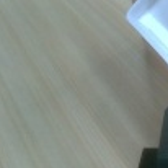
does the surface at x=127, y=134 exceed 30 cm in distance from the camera no
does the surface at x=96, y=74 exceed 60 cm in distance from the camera no
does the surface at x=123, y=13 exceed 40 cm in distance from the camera no
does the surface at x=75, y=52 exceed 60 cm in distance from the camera no
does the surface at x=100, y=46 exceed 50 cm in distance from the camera no
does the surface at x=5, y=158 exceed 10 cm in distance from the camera yes
